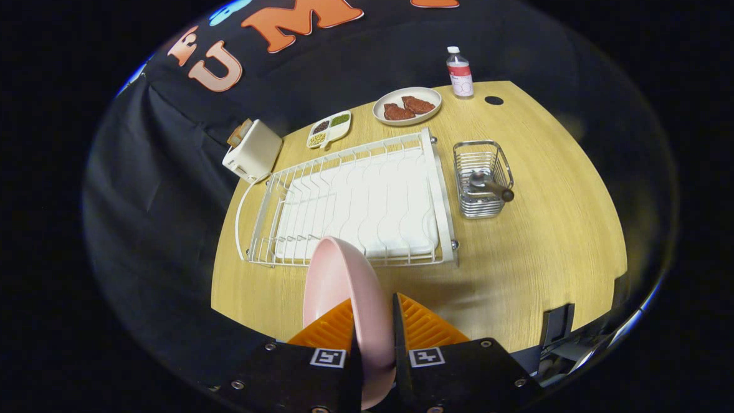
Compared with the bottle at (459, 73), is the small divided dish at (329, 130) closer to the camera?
No.
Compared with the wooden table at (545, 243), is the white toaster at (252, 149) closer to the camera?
No.
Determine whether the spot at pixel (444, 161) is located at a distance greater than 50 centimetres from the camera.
No.
